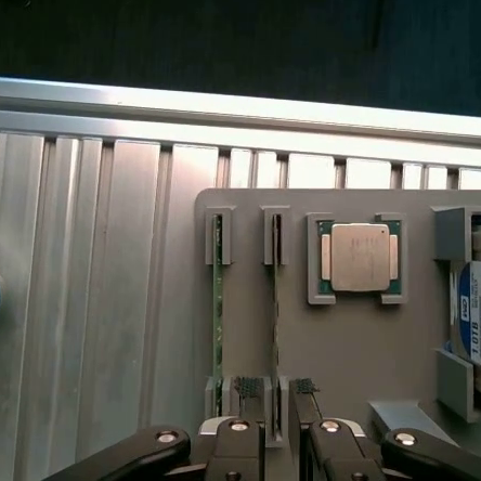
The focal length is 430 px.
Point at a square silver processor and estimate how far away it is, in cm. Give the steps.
Pixel: (359, 243)
Endpoints: (360, 223), (360, 290)
Size in the image = 290 − 223 = 67 px
True size ≈ 4.3 cm
Distance from the camera = focal length × true size ÷ size in the image = 430 × 4.3 ÷ 67 = 27.6 cm
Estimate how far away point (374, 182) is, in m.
0.296
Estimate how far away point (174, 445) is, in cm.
9.6
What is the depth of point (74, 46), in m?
1.146
